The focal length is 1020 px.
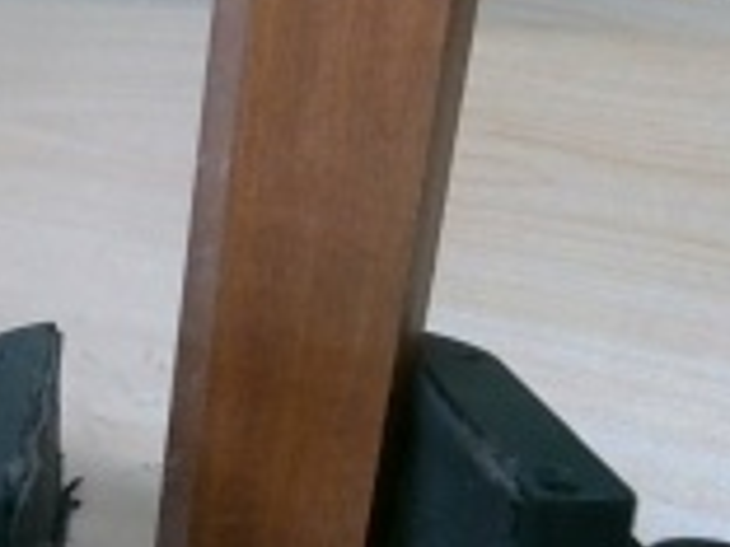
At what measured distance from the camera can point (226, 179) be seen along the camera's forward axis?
0.085 m

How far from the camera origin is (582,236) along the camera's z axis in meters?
0.215

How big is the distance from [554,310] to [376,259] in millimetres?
127

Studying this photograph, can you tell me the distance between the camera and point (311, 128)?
82 mm

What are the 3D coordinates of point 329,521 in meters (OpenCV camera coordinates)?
(-0.003, 0.020, 0.084)

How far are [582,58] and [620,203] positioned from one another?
0.044 m

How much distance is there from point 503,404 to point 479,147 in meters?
0.155

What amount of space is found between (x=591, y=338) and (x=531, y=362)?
0.012m

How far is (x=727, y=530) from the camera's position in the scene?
0.175m

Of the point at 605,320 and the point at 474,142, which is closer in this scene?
the point at 605,320

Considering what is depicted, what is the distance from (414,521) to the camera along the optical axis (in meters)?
0.085

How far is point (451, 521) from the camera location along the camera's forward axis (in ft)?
0.261

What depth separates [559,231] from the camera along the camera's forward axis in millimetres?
216

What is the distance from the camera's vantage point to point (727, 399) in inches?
7.46

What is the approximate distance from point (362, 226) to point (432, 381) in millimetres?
14

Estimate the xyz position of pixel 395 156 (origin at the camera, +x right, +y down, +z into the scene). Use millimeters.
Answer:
(2, -9, 81)

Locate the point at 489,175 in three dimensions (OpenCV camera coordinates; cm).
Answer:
(2.4, -2.0, 22.8)

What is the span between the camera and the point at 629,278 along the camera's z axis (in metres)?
0.207

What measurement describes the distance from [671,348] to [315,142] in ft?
0.428
